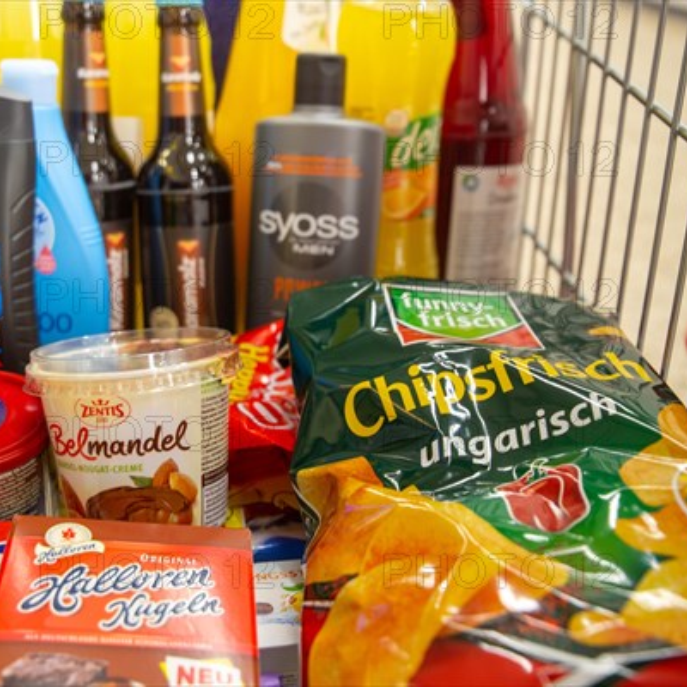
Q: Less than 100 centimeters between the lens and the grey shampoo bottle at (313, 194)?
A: yep
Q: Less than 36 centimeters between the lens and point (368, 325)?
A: nope
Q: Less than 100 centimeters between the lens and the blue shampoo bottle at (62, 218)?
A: yep
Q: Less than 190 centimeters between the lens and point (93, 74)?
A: yep
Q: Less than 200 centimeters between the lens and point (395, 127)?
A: yep
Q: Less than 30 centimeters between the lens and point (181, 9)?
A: nope
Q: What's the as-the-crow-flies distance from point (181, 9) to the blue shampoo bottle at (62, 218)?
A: approximately 13.9 centimeters
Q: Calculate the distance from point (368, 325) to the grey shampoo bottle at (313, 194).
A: approximately 14.9 centimeters
